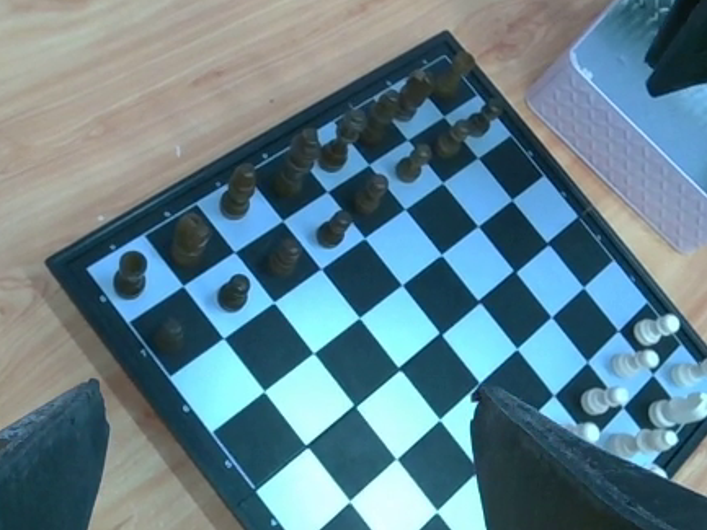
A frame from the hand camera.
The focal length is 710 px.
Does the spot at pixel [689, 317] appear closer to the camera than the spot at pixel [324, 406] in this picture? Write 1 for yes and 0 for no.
0
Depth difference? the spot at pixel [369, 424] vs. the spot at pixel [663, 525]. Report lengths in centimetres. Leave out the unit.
30.0
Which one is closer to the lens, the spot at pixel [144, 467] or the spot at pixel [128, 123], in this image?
spot at pixel [144, 467]
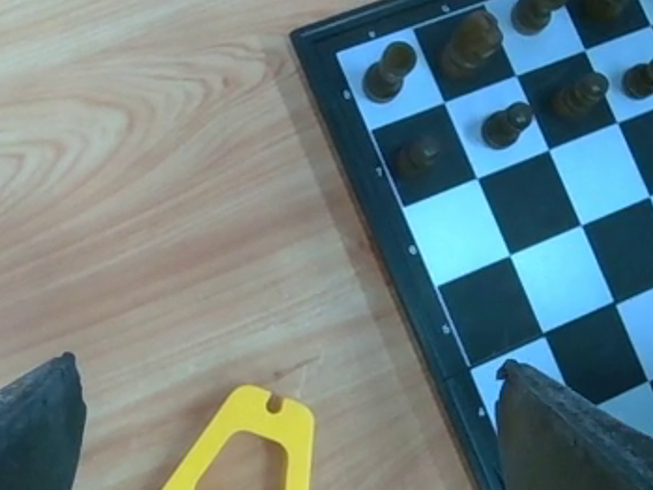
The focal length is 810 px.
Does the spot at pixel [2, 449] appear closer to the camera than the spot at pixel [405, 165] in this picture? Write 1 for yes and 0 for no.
1
